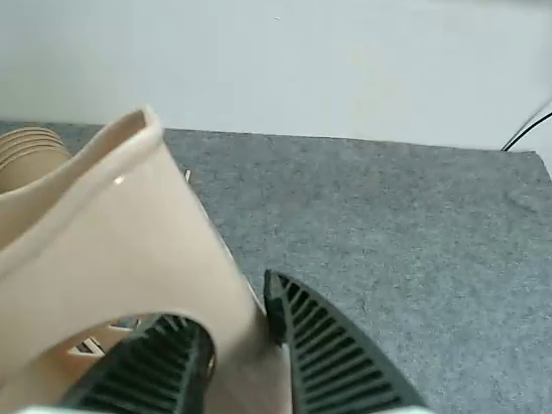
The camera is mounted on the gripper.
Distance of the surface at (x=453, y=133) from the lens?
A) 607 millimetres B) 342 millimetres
A
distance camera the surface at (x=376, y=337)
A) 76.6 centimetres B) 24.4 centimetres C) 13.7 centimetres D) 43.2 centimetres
D
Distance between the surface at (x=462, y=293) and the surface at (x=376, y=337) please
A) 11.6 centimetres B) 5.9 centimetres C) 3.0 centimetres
A
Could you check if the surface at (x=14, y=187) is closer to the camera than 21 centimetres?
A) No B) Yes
A
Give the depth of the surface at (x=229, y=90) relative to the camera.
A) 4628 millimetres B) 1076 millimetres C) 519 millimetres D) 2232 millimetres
C
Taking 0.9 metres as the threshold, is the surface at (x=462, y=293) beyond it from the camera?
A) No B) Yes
A
